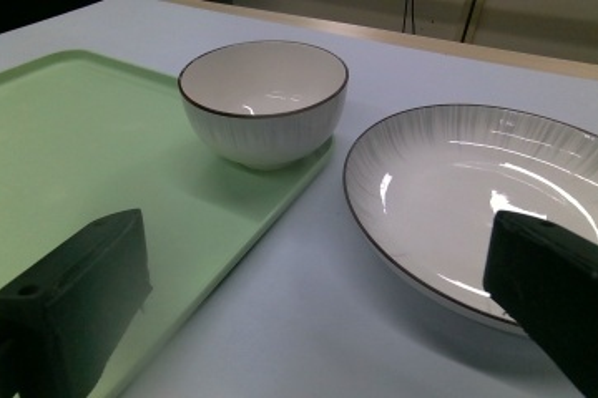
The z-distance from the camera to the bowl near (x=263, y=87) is 29.6 cm.
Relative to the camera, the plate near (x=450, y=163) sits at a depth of 26.3 cm.
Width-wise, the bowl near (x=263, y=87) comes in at 10.0 cm.
